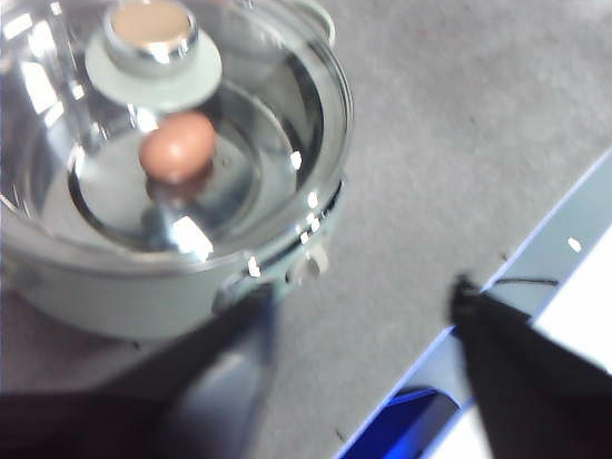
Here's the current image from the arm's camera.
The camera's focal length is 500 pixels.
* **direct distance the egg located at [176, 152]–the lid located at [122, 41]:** 0.119 metres
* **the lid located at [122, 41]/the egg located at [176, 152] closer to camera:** the lid
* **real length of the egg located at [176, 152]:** 0.060 metres
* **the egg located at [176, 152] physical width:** 0.042 metres
